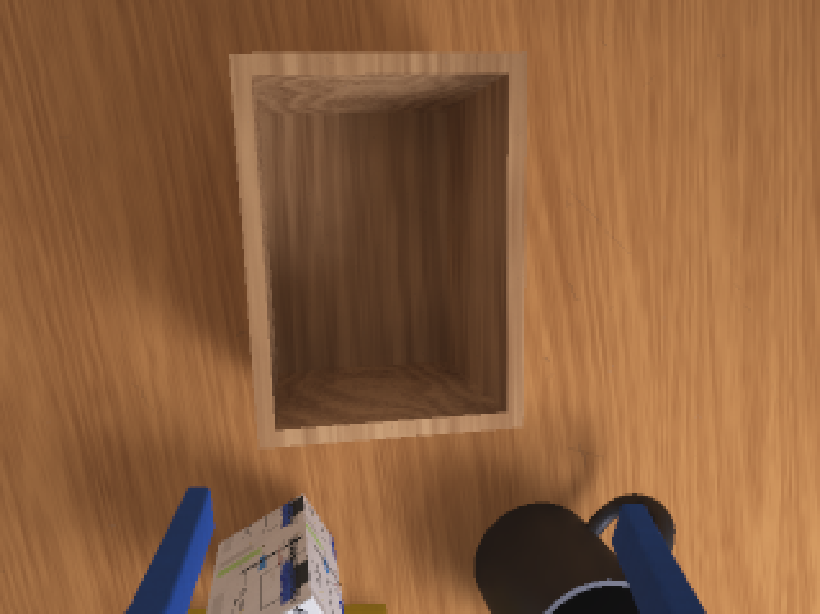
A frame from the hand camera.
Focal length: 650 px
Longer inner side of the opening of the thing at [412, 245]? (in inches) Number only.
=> 5.2
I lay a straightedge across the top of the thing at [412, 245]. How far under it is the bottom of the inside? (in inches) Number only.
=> 3.8
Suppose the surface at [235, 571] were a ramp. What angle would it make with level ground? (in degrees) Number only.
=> 90
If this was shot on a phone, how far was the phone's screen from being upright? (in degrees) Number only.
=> 76
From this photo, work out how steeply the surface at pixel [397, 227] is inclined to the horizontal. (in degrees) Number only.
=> 0
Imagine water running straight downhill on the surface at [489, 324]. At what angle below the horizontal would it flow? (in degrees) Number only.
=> 90
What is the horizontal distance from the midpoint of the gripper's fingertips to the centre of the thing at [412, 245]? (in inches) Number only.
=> 1.9
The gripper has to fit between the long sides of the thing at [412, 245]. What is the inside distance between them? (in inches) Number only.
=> 3.7
